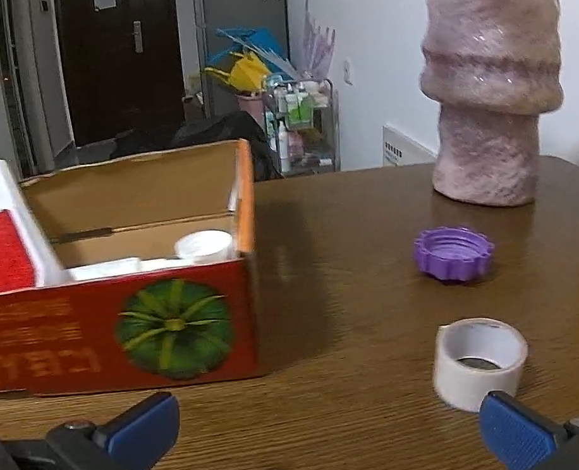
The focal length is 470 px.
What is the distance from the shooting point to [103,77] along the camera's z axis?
415.3 cm

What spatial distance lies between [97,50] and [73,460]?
15.474 ft

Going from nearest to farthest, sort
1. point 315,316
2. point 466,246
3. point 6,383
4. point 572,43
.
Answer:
point 6,383 → point 315,316 → point 466,246 → point 572,43

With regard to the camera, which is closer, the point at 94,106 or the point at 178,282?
the point at 178,282

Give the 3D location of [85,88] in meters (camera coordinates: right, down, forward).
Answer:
(-1.986, -1.442, 4.146)

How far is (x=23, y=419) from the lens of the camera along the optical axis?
21.3 cm

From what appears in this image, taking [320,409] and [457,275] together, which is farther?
[457,275]

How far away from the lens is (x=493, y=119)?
14.90 inches

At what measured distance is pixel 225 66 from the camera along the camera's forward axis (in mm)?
2521

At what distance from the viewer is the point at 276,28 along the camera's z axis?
271.4cm

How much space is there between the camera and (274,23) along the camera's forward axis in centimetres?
270.2

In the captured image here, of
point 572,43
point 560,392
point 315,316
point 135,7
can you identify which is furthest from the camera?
point 135,7

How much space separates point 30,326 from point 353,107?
1622 mm

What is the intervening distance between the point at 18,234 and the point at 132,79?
4.420 metres

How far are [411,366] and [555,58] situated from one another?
303 millimetres

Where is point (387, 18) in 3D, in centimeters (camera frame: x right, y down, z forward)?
(27.0, -63.8, 126.1)

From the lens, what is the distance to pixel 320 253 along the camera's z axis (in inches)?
13.99

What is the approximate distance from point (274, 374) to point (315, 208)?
0.223m

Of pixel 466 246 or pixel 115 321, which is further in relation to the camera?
pixel 466 246

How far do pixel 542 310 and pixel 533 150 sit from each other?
197 millimetres

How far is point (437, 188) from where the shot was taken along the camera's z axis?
44.8 centimetres

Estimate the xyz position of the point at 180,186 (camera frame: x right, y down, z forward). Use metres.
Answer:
(-0.098, -0.044, 0.416)

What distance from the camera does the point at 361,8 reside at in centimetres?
144.6
